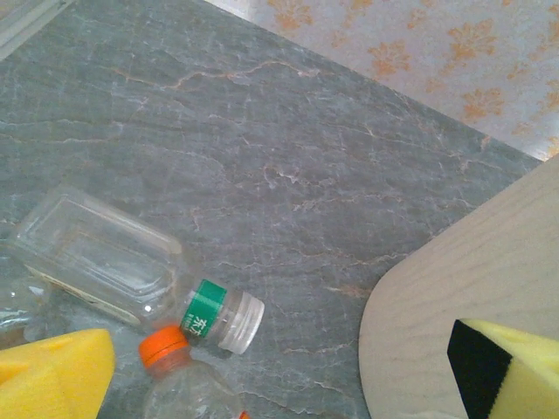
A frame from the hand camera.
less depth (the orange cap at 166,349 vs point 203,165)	orange cap at 166,349
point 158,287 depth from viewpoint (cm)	21.9
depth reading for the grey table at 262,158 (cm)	35.5
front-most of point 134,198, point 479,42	point 134,198
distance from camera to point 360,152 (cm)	40.2
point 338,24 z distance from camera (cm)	43.0
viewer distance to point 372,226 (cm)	35.7
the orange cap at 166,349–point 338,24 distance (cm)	41.4
